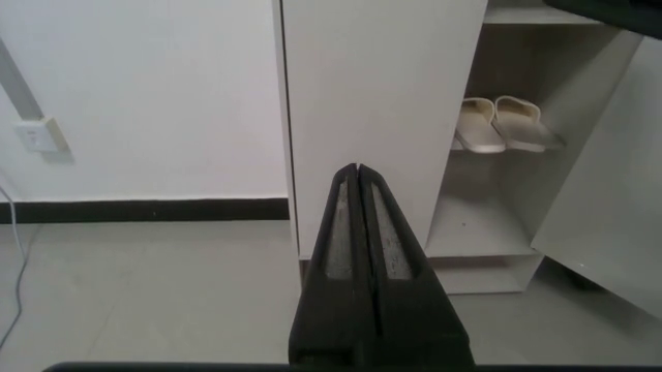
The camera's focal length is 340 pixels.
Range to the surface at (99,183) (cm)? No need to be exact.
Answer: Looks like 82 cm.
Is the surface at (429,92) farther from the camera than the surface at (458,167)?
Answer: No.
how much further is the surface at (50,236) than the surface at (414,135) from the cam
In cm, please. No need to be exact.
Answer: The gap is 38 cm.
